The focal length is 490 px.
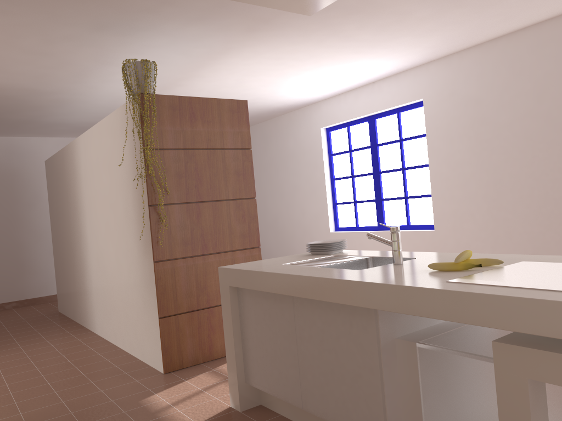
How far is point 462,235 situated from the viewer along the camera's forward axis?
4988 mm

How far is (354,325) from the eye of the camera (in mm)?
1946

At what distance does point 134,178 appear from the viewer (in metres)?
3.49

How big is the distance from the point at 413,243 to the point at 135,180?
3257mm

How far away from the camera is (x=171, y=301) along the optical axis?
11.5 feet

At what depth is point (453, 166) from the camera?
5.02m

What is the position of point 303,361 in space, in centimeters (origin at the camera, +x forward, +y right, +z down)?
(224, 10, 70)

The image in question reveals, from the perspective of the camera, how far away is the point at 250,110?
6.79 metres

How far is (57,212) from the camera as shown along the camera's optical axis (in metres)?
6.00

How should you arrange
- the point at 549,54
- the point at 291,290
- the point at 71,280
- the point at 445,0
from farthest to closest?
the point at 71,280
the point at 549,54
the point at 445,0
the point at 291,290

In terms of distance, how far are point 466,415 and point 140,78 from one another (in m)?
2.88

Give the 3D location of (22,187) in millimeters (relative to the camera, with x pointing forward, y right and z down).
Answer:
(7195, -3826, -337)

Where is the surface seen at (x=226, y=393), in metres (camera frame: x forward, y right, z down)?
(2.97, -0.33, 1.12)

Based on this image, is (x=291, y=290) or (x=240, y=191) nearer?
(x=291, y=290)

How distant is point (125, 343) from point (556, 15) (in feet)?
14.9

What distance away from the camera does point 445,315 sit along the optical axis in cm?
153

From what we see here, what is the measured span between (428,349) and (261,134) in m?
6.37

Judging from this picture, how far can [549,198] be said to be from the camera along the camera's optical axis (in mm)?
4256

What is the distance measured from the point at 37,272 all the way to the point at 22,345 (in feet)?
9.28

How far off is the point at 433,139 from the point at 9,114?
491cm

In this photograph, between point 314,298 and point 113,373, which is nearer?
point 314,298

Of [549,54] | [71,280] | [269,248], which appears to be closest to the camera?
[549,54]

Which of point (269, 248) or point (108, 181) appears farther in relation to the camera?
point (269, 248)
